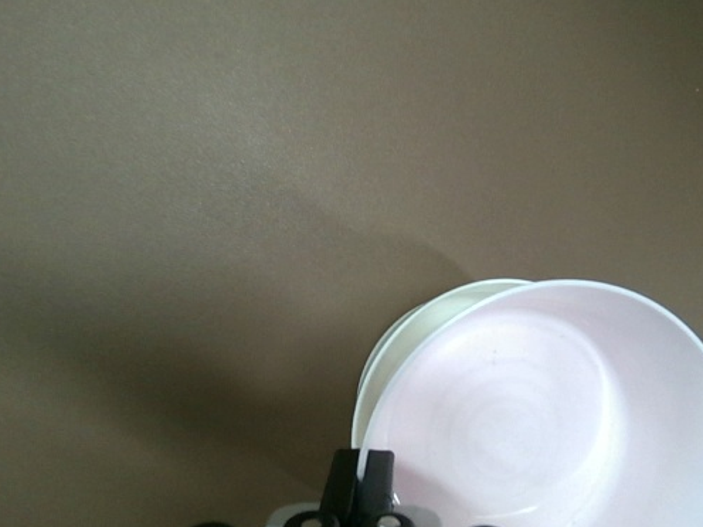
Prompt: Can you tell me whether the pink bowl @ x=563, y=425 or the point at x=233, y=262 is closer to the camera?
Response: pink bowl @ x=563, y=425

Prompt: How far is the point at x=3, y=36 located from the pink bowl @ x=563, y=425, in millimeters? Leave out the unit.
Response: 251

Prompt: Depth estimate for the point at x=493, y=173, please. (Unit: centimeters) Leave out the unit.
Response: 24.9

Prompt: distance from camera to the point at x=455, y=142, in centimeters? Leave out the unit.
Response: 24.5

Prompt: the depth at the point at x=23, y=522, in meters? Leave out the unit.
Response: 0.219

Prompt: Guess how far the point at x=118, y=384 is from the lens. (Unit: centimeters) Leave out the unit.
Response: 22.3

